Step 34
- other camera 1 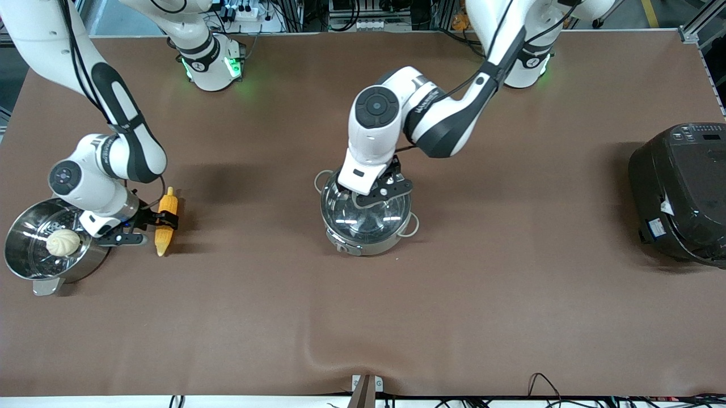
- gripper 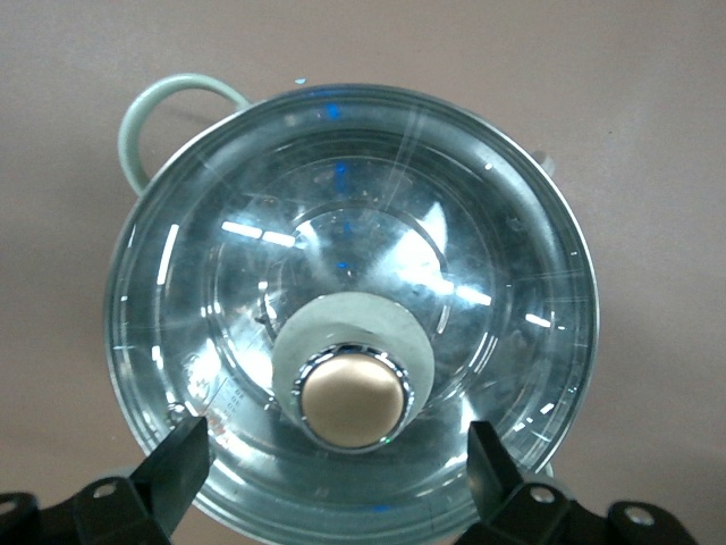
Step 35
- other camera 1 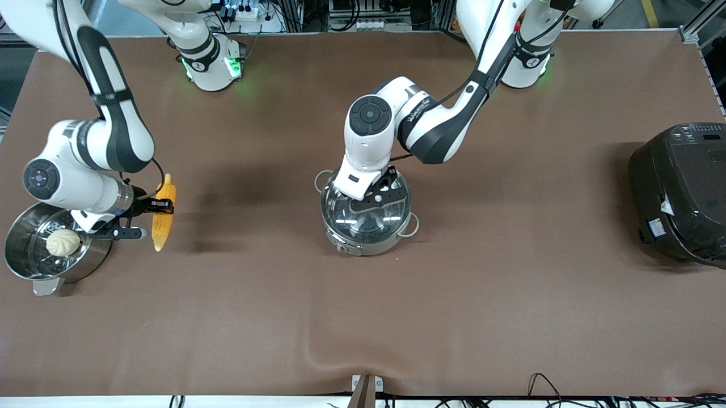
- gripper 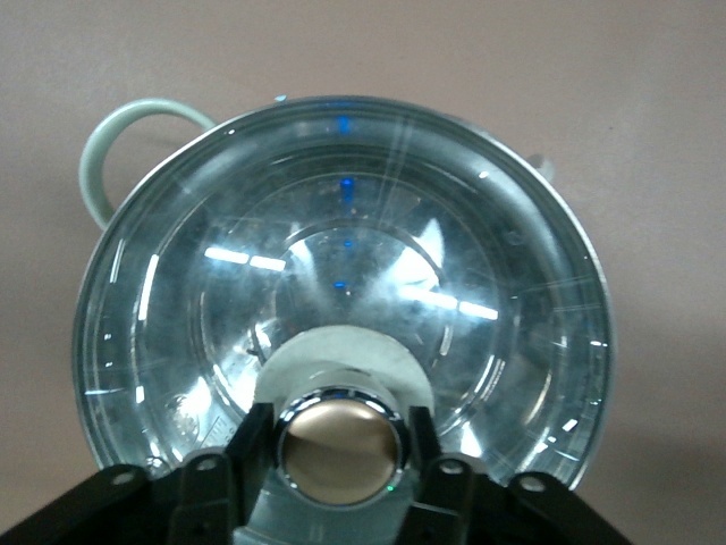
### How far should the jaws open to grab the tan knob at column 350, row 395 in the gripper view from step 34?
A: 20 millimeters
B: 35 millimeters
B

